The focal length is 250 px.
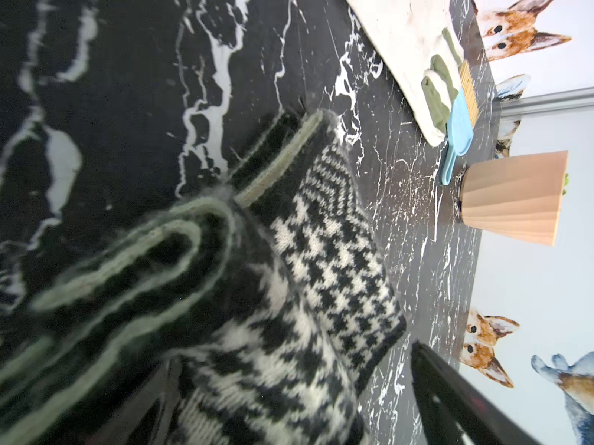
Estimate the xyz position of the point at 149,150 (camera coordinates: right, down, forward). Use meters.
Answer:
(-0.063, -0.029, 0.105)

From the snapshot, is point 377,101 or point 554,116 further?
point 554,116

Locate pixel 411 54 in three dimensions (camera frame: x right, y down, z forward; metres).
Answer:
(0.108, -0.148, 0.232)

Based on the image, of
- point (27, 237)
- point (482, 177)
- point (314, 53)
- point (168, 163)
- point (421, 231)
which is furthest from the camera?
point (482, 177)

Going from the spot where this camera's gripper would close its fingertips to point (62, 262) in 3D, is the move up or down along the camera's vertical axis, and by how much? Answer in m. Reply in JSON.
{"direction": "up", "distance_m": 0.035}

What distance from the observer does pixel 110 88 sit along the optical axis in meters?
0.094

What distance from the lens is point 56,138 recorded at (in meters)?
0.086

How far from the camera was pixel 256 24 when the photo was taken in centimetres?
13.1

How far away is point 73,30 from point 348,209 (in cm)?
14.9

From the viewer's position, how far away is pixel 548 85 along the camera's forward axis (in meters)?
0.534

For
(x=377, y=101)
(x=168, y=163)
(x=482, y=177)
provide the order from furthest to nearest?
(x=482, y=177), (x=377, y=101), (x=168, y=163)

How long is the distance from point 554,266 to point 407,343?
46.2 cm

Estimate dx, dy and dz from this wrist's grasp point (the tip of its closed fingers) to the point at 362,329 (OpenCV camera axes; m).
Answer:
(0.045, 0.022, 0.079)

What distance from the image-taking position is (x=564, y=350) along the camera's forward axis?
1.719 feet

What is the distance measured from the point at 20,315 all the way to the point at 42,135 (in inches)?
2.29

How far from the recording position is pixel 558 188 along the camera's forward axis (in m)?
0.334

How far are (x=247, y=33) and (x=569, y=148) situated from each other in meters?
0.733

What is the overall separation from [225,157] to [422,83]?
0.766ft

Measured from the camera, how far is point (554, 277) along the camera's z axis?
538mm

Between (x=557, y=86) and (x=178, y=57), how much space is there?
2.553 feet

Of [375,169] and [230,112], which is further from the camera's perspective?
[375,169]

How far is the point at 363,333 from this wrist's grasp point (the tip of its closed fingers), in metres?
0.096

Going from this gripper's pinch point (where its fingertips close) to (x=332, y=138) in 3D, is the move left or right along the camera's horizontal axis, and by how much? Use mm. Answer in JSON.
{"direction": "right", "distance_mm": 21}

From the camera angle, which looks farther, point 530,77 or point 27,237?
point 530,77

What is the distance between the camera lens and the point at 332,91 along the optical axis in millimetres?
177

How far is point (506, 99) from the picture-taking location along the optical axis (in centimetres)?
60.3

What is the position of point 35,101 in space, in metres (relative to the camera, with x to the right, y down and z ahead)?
(-0.086, -0.038, 0.082)
